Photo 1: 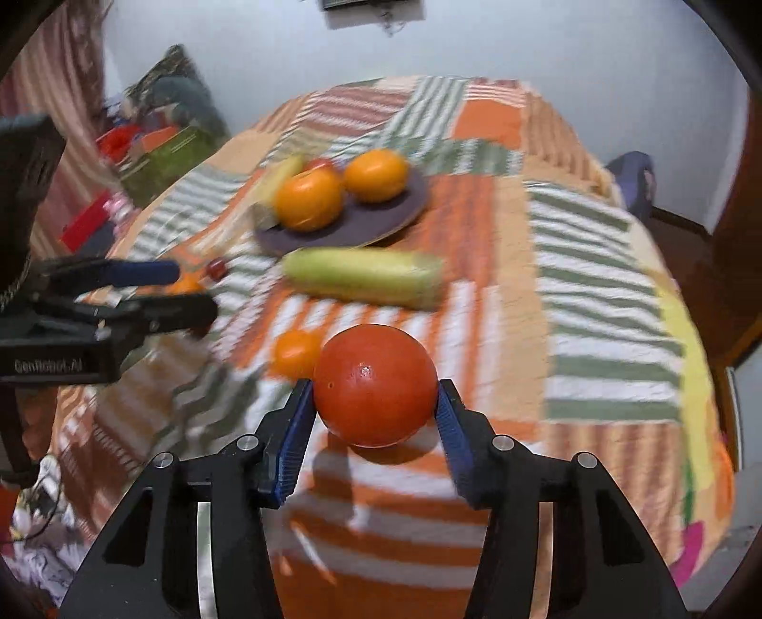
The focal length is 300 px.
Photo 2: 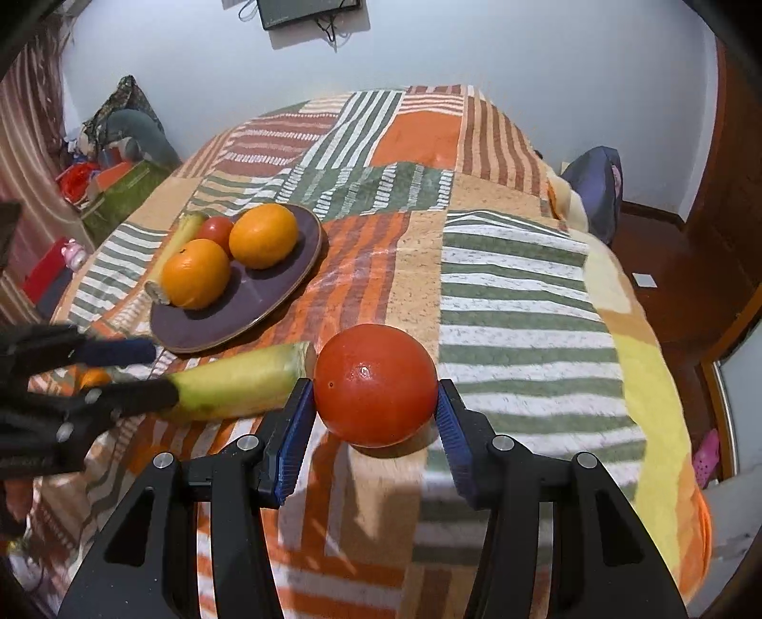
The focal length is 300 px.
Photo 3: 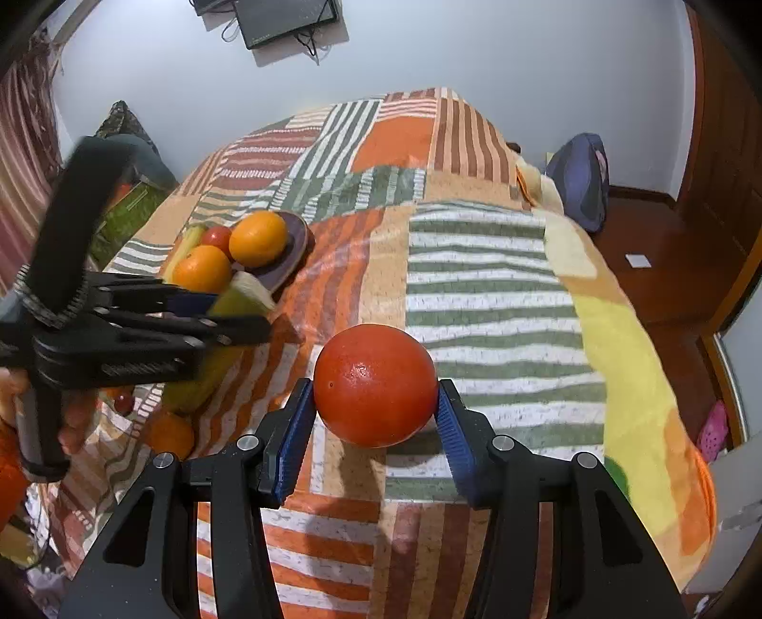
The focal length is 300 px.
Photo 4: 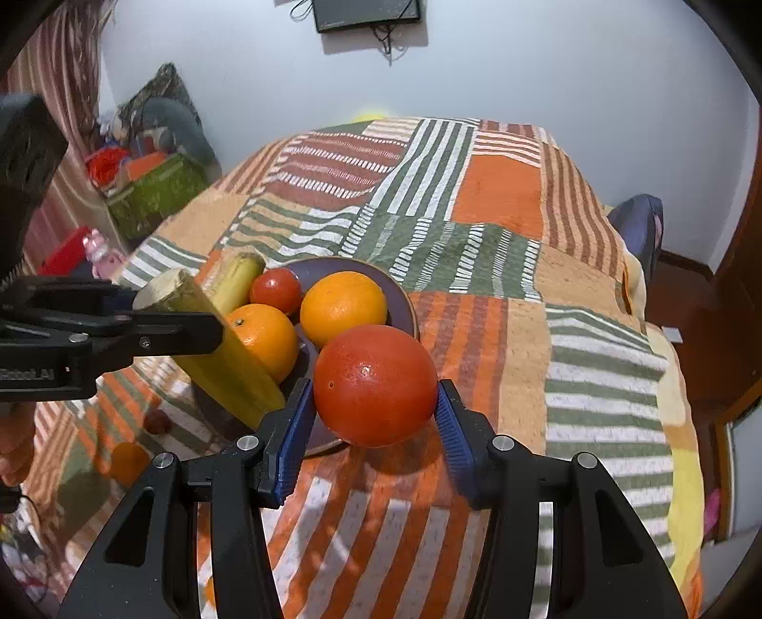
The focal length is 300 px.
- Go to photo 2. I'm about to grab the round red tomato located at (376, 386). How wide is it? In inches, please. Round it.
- approximately 2 in
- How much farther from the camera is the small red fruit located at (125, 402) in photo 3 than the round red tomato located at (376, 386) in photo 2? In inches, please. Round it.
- 4 in
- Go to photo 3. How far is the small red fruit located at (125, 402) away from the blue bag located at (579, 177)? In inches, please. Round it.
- approximately 57 in
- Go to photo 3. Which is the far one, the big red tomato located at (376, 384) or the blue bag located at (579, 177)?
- the blue bag
